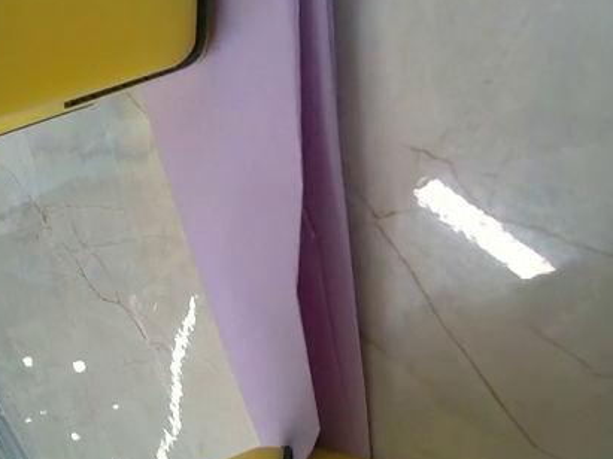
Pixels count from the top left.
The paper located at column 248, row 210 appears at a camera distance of 3.4in.
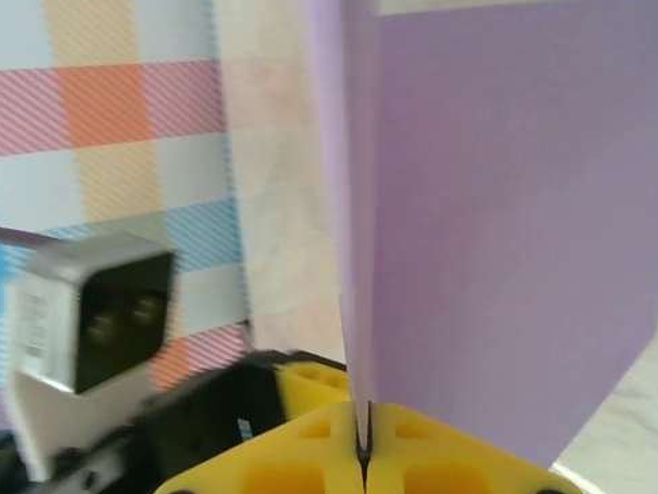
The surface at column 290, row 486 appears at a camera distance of 2.9in.
